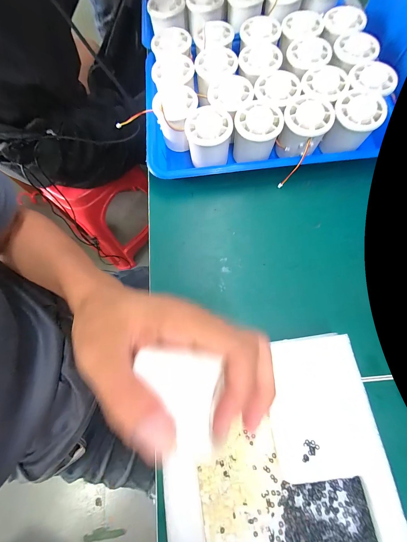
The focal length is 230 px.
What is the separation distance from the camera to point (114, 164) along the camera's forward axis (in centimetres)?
55.6

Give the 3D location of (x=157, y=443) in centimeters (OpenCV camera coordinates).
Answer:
(-2.1, 7.9, 10.3)

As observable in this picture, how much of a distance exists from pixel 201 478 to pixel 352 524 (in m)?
0.13

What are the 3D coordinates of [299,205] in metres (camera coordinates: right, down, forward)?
(0.129, -0.088, 0.303)

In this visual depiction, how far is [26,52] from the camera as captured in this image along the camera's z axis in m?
0.34

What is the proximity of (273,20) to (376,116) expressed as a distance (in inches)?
8.35

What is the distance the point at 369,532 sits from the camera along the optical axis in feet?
0.60

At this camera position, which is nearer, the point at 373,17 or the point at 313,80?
the point at 313,80

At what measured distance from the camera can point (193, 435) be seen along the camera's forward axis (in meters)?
0.12

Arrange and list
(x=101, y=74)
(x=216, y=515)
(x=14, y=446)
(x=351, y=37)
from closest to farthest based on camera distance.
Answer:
1. (x=216, y=515)
2. (x=14, y=446)
3. (x=351, y=37)
4. (x=101, y=74)

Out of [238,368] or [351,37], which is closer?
[238,368]

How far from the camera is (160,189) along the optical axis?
1.077 feet

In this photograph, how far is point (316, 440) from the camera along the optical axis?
0.626 feet

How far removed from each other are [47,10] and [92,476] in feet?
2.27

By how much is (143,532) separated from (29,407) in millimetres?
898

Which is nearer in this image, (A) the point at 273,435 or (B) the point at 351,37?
(A) the point at 273,435

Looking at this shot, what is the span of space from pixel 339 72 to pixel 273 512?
47.9cm

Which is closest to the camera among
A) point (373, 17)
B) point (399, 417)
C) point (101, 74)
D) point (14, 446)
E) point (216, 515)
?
point (216, 515)

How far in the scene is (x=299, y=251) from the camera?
288mm

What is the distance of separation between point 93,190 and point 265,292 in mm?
615

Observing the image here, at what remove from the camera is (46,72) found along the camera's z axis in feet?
1.21

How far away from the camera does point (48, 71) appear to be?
0.37 meters

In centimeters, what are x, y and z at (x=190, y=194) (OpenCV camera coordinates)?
(-1.8, -10.8, 31.8)
